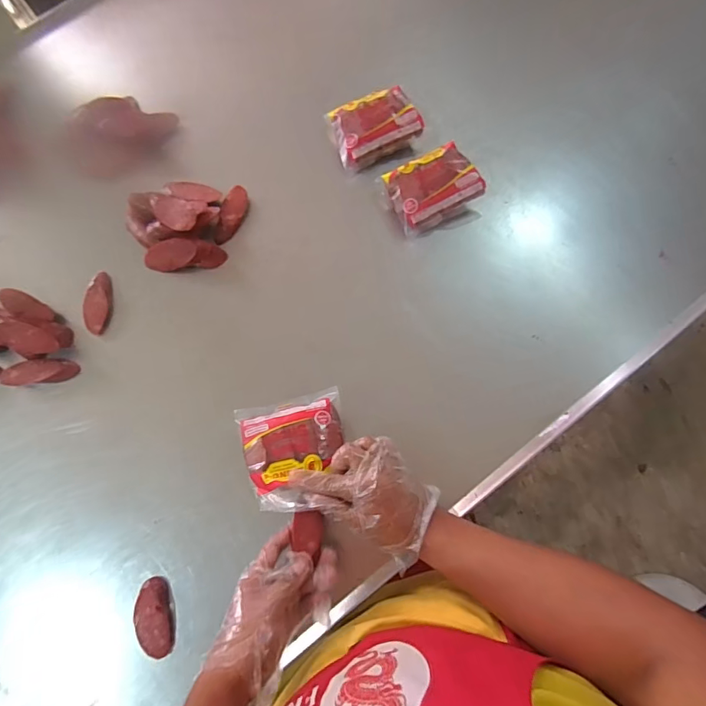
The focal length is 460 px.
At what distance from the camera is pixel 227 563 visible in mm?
607

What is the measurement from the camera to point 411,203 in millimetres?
662

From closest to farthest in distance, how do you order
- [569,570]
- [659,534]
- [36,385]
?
1. [569,570]
2. [36,385]
3. [659,534]

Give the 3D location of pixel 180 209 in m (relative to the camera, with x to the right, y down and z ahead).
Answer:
(-0.251, -0.209, 0.664)

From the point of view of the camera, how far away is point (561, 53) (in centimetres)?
76.2

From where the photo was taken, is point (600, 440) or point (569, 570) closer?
point (569, 570)

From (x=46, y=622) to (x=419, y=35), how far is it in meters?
1.061

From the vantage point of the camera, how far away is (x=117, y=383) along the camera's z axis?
673 mm

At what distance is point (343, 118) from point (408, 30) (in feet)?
0.778

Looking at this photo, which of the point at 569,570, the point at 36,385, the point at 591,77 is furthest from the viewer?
the point at 591,77

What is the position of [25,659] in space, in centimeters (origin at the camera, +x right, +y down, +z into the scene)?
(-42.6, 39.9, 59.3)

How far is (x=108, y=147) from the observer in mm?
717

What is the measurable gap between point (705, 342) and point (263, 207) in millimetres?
1514

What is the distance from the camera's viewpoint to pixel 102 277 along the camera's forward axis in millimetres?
702

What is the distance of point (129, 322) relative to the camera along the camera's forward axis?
68.9 cm

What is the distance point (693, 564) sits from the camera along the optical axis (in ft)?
4.286

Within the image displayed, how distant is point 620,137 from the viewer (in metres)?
0.719

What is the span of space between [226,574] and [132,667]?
6.29 inches

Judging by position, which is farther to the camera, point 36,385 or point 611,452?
point 611,452

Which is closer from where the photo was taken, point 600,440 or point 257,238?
point 257,238

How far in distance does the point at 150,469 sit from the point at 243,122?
577 millimetres

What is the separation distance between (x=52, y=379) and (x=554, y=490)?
1.330 m

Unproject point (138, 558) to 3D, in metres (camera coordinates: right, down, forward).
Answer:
(-0.292, 0.280, 0.622)
